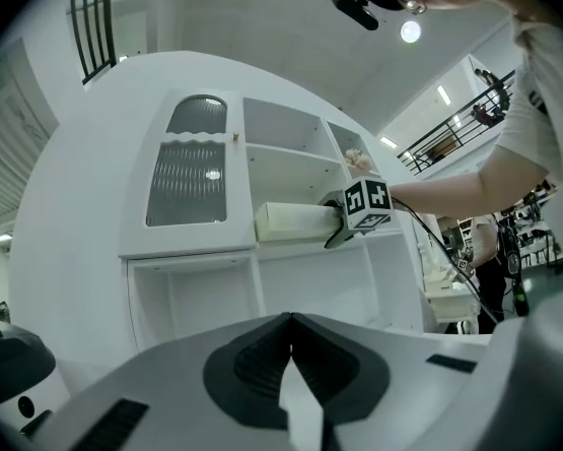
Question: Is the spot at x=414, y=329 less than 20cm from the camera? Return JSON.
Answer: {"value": false}

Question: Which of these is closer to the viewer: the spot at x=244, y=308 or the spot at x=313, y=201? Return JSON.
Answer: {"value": "spot at x=244, y=308"}

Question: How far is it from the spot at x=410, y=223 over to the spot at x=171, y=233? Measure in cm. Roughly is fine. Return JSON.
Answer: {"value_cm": 158}

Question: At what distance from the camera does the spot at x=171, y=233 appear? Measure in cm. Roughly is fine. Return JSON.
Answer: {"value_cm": 27}

